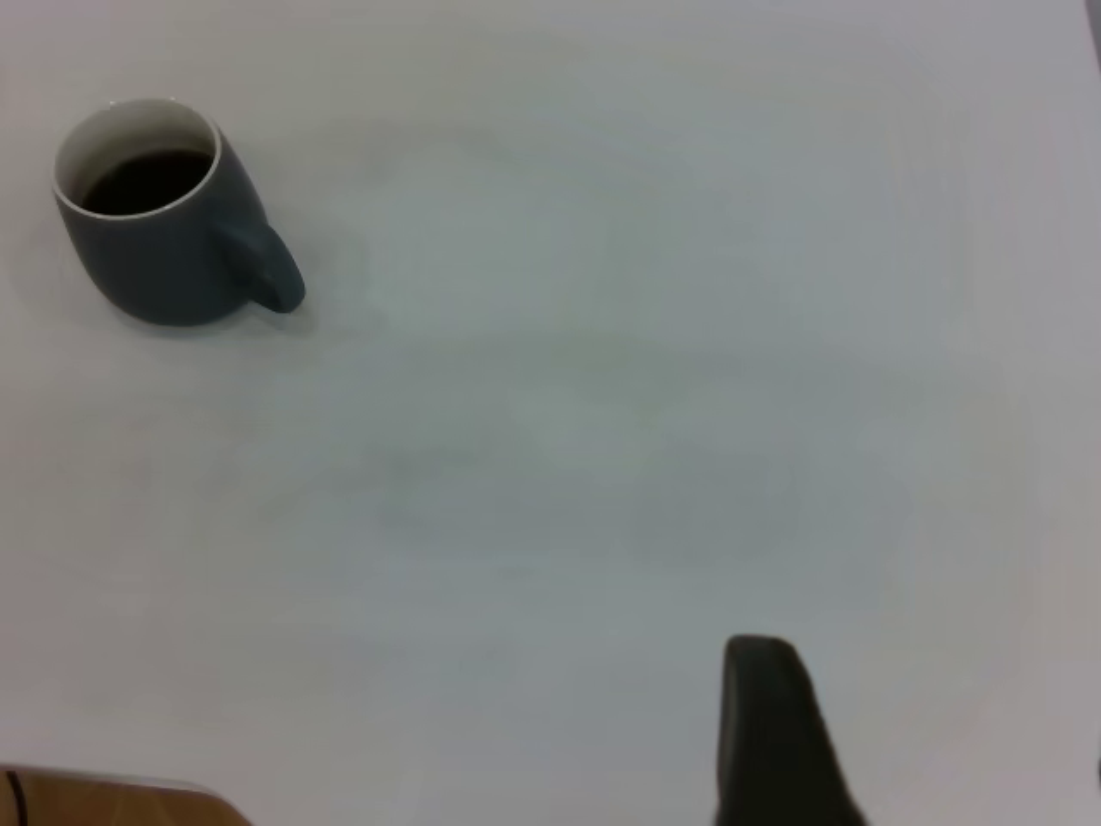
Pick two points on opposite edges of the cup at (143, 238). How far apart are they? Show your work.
True span ≈ 9.7 cm
Edge pixels: (86, 270), (249, 181)
Apparent span = √((249 − 86)² + (270 − 181)²) = 186 px
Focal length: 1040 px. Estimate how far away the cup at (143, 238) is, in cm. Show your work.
Depth = focal length × true span / apparent span = 1040 × 9.7 / 186 = 54.2 cm
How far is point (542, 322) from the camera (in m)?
0.587
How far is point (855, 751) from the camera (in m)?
0.478
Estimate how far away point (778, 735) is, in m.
0.100
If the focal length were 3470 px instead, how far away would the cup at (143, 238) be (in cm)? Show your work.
Depth = focal length × true span / apparent span = 3470 × 9.7 / 186 = 181.0 cm
